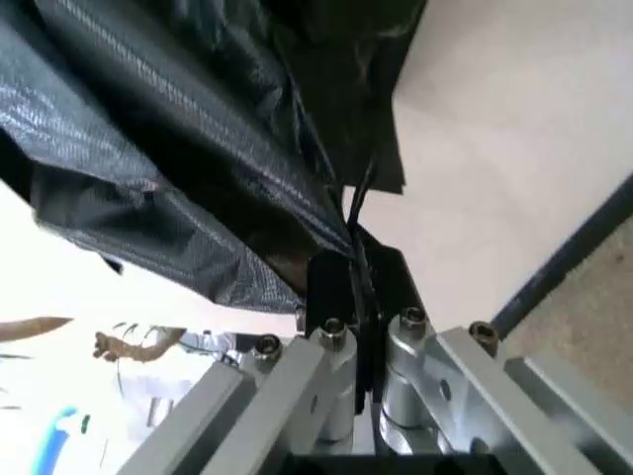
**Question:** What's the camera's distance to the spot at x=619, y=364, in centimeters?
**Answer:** The depth is 46 cm.

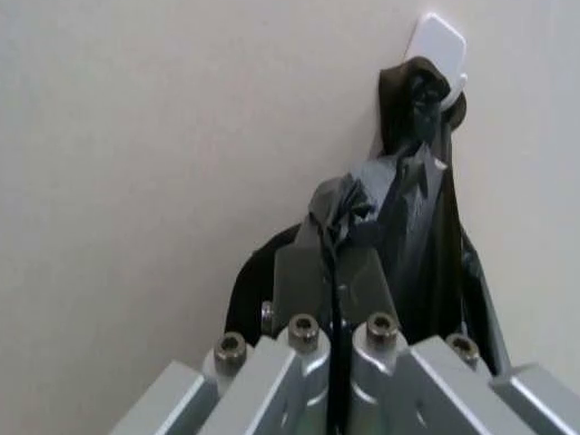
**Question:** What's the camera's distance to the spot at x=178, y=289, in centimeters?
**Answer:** The depth is 29 cm.

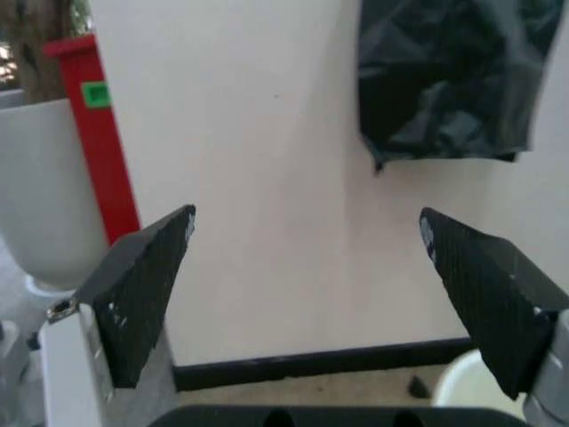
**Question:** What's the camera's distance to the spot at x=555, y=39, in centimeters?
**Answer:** The depth is 38 cm.

